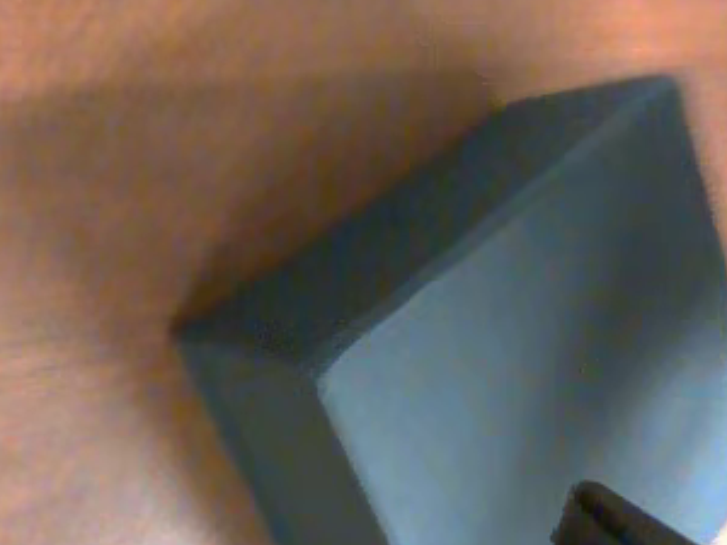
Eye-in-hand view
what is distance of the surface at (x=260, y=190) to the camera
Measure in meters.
0.293
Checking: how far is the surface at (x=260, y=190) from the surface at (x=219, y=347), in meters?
0.072
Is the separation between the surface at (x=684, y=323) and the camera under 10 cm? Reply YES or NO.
NO
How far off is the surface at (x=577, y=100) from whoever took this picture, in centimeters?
33.6
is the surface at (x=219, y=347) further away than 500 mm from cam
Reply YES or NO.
NO
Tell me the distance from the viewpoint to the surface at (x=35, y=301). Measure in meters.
0.239
